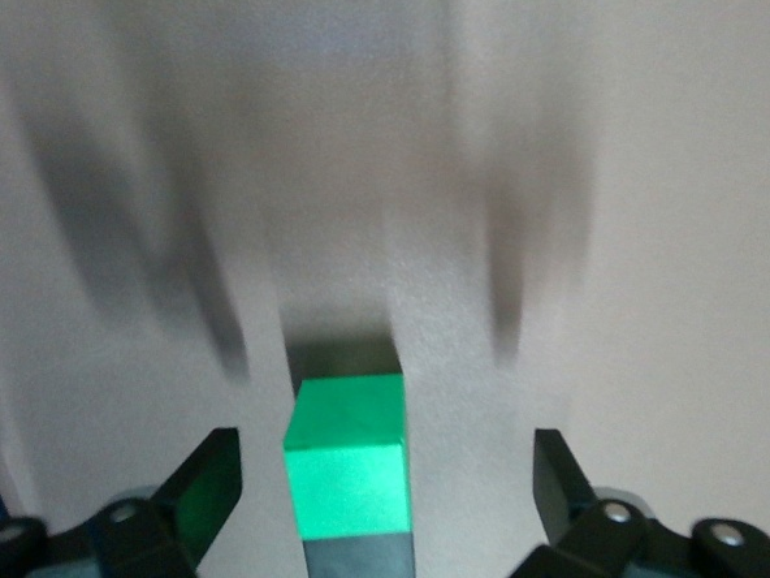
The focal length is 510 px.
Is the green cube within a radius of 4 in around the gripper fingertips? True or false?
True
